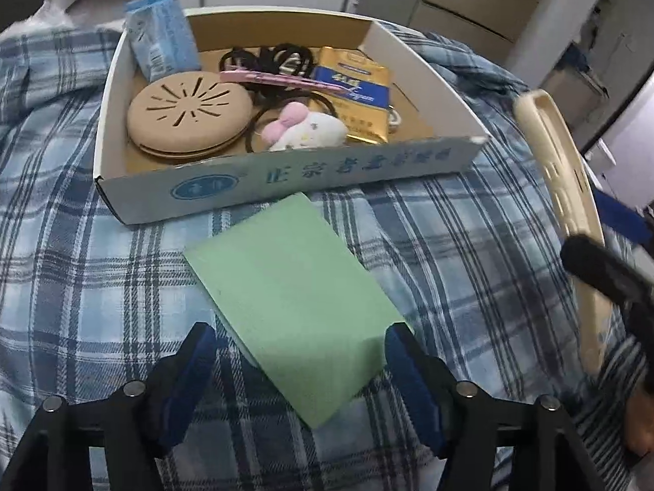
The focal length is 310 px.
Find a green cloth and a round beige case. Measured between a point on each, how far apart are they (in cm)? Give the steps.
Green cloth: pixel (285, 283), depth ≈ 13.7 cm
Round beige case: pixel (188, 115), depth ≈ 16.3 cm
Gap in the image plane ≈ 11.1 cm
Depth gap = 16.3 - 13.7 = 2.6 cm
Total distance = √(gap in the image plane² + depth gap²) = √(11.1² + 2.6²) = 11.4 cm
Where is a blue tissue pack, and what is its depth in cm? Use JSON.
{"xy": [160, 36], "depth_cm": 16.2}
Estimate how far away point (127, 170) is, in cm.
15.1
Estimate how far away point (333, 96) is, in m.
0.178
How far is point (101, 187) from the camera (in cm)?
10.8
